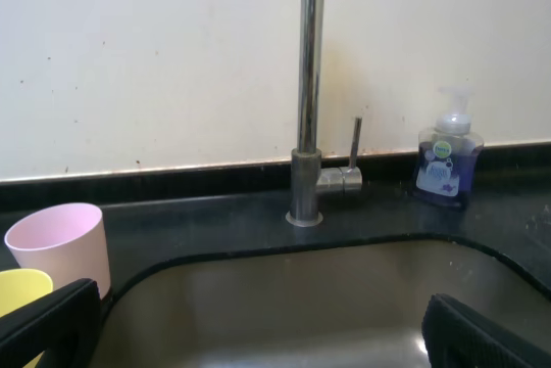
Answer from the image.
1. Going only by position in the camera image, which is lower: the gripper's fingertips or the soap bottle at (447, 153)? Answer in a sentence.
The gripper's fingertips are lower in the camera image.
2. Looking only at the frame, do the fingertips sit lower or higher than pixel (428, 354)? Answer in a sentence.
The fingertips are higher in the frame.
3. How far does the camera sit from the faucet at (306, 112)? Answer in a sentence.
That's 34.1 cm.
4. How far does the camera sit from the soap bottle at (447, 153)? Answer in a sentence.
That's 37.7 cm.
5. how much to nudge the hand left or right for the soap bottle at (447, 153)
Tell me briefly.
Roughly 19.2 cm to the right.
